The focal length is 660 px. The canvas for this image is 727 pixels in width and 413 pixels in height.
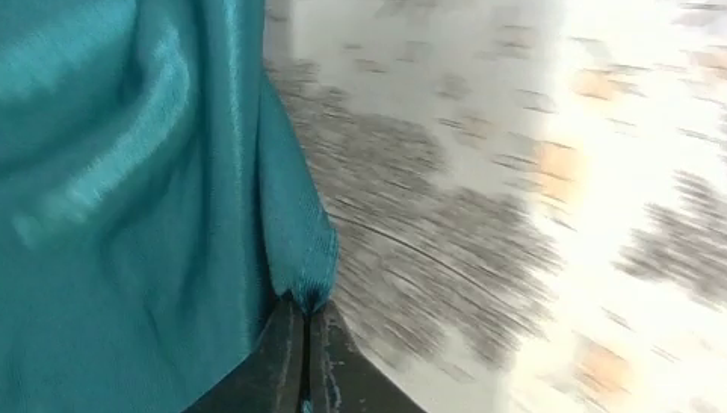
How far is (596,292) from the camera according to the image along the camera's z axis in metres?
0.189

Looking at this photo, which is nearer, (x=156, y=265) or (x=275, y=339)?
(x=275, y=339)

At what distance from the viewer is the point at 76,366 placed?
0.692 ft

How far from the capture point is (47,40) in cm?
21.2

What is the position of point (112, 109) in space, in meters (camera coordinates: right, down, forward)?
(-0.085, -0.033, 0.216)

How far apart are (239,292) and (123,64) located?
88 millimetres

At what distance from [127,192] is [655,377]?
167 mm

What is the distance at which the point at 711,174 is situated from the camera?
0.613ft

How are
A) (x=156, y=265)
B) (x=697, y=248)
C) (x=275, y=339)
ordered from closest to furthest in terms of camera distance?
(x=275, y=339), (x=697, y=248), (x=156, y=265)

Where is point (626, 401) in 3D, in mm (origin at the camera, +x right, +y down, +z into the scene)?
(73, 55, 186)

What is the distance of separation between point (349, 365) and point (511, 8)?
134 mm

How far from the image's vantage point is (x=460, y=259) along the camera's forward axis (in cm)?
19.4

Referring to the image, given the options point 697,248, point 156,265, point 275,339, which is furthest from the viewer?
point 156,265

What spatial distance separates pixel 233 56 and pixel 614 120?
4.42 inches

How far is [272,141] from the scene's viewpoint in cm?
19.6

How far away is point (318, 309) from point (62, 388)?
0.126 metres

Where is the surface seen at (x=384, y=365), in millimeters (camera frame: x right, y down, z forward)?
(6, 48, 196)

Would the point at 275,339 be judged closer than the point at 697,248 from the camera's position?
Yes

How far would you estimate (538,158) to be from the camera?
19.3 centimetres

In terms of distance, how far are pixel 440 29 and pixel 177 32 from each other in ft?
0.271

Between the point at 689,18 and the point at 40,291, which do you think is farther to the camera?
the point at 40,291

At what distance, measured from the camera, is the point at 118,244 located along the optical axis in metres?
0.212

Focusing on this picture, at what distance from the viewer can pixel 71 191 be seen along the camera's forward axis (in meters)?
0.206
